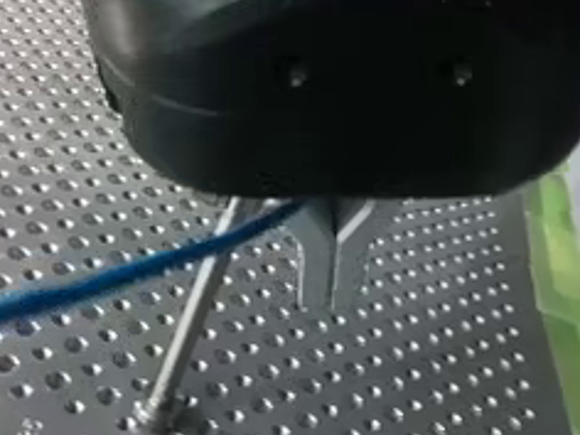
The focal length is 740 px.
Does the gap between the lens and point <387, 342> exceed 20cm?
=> Yes
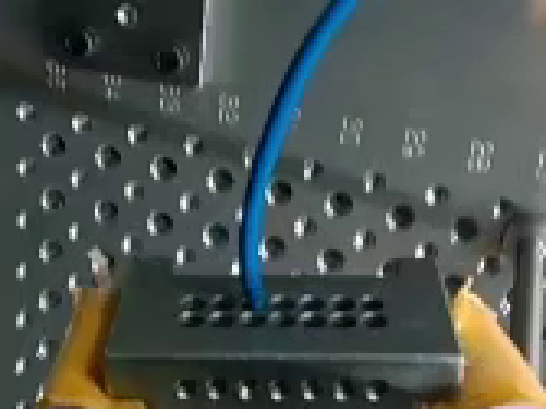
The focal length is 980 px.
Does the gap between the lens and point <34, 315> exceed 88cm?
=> No
